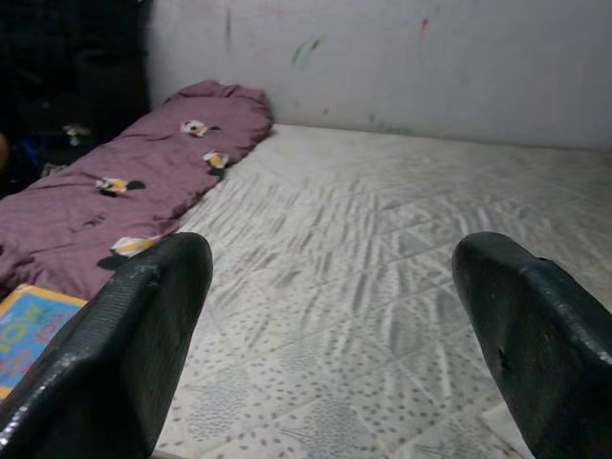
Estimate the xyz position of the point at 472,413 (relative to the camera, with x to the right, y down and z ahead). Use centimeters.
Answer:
(20.9, 23.3, 49.2)

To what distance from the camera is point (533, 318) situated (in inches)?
2.69

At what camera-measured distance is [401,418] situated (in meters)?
0.48

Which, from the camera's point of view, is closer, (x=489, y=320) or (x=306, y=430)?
(x=489, y=320)

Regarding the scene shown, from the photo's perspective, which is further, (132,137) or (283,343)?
(132,137)

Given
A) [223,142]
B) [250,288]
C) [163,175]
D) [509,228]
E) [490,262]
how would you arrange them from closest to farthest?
1. [490,262]
2. [250,288]
3. [509,228]
4. [163,175]
5. [223,142]

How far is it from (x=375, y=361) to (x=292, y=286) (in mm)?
207

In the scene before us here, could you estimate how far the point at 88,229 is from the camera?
82.9 centimetres

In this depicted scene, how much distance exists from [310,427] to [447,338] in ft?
0.85

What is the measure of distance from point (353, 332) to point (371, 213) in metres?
0.40

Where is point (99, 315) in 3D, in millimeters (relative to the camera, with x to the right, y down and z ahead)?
(-33, 14, 62)

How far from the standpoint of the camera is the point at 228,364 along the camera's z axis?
0.55m

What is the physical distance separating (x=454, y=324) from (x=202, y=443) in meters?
0.41

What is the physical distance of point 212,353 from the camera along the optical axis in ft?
1.86

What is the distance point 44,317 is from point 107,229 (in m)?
0.28

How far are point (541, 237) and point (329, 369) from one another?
0.61 m

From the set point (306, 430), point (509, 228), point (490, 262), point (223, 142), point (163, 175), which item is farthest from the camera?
point (223, 142)

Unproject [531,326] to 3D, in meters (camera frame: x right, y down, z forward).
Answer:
(0.040, 0.017, 0.069)

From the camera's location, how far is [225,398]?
0.50m

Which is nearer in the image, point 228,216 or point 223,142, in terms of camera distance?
point 228,216

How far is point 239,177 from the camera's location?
1.11 meters

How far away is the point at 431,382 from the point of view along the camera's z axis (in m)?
0.53

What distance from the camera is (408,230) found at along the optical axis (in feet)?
2.87
